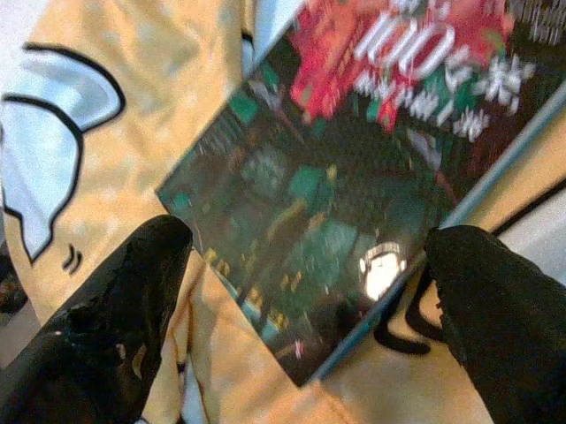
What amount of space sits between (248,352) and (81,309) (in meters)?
0.115

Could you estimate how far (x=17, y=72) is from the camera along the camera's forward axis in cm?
25.0

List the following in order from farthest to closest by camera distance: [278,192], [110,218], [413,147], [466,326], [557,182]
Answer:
[110,218], [278,192], [413,147], [557,182], [466,326]

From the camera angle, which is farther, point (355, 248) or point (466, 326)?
point (355, 248)

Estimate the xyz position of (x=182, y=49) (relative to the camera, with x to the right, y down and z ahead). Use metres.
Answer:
(-0.062, -0.099, 0.220)

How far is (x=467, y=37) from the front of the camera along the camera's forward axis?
0.443 ft

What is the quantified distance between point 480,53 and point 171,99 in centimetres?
16.9

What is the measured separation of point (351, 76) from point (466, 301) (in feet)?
0.380

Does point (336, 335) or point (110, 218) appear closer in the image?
point (336, 335)

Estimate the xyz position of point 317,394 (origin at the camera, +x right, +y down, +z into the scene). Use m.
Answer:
(0.014, 0.074, 0.142)

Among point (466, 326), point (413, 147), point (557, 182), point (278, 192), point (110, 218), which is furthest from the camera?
point (110, 218)

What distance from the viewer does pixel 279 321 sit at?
14.0 centimetres

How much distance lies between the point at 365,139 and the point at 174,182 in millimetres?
111

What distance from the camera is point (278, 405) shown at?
154 millimetres

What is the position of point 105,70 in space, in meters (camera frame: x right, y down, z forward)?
(-0.113, -0.089, 0.226)

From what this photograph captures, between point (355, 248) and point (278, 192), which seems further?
point (278, 192)

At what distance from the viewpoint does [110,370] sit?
60mm

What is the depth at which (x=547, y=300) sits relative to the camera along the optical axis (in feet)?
0.205

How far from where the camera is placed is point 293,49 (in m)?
0.190

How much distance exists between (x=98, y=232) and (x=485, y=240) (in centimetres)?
20.8

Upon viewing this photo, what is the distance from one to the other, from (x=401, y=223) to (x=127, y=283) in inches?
3.68

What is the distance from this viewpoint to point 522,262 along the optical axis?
73mm

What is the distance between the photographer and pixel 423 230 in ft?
0.403
